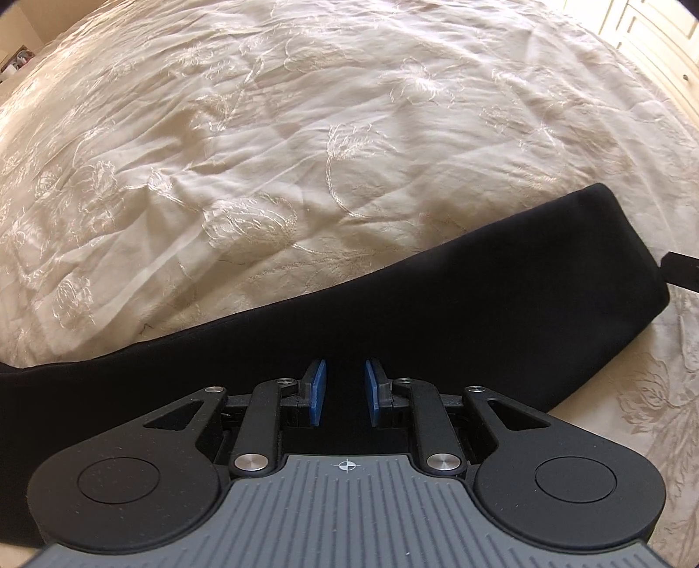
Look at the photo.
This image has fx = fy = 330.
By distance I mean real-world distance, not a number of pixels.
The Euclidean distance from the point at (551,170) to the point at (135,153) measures 33.0 cm.
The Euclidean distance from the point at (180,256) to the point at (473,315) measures 16.9 cm.
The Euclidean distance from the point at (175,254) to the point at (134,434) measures 14.2 cm.
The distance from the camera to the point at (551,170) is 17.6 cm.
